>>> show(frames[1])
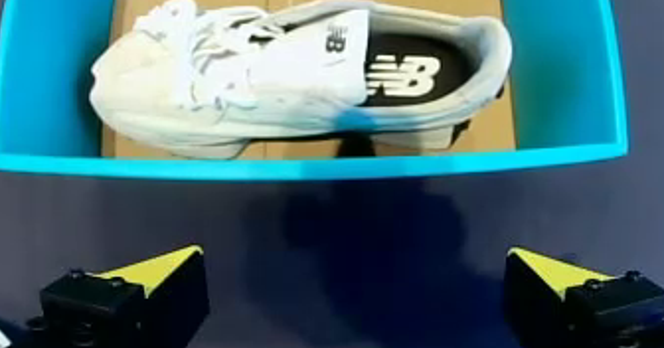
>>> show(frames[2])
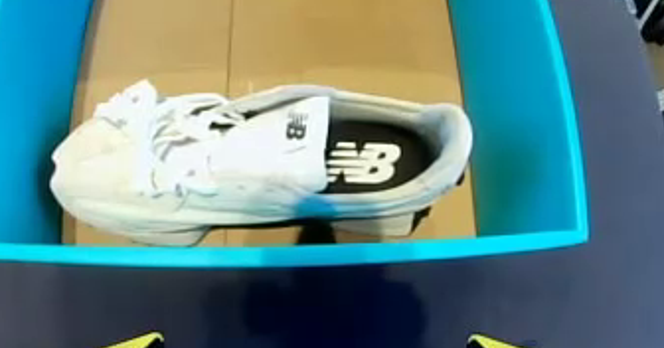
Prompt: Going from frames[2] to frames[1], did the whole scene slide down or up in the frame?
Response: up

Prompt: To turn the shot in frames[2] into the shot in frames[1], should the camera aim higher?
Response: no

